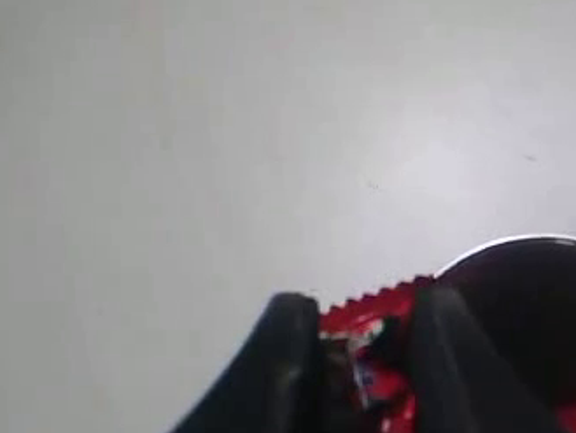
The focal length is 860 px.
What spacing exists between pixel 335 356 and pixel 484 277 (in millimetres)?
70

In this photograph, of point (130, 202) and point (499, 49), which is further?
point (130, 202)

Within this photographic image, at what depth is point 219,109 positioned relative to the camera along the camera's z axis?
0.360 metres

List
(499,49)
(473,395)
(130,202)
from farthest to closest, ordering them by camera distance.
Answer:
1. (130,202)
2. (499,49)
3. (473,395)

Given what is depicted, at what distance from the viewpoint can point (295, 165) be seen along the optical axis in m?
0.323

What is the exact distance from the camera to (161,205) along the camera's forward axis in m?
0.354

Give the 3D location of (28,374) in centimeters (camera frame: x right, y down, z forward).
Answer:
(-9.9, 6.0, 35.5)

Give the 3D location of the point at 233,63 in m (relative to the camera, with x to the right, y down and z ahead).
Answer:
(-0.023, -0.065, 0.368)

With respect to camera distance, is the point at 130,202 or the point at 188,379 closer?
the point at 188,379

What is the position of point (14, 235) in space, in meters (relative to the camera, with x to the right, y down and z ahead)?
(-0.120, 0.007, 0.400)

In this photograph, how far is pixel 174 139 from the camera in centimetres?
36.8

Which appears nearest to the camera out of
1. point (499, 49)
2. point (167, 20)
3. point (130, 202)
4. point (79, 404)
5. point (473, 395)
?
point (473, 395)

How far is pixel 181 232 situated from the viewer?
13.44 inches

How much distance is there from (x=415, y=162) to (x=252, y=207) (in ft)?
0.221

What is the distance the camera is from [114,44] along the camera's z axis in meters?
0.424

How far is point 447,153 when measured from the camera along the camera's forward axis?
0.286m

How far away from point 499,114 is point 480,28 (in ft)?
0.128

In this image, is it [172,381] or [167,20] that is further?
[167,20]

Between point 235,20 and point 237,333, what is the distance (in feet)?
0.486

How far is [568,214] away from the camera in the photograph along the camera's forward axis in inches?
9.91

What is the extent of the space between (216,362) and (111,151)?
12.6cm

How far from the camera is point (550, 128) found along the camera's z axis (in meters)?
0.267

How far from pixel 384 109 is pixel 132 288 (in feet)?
0.391
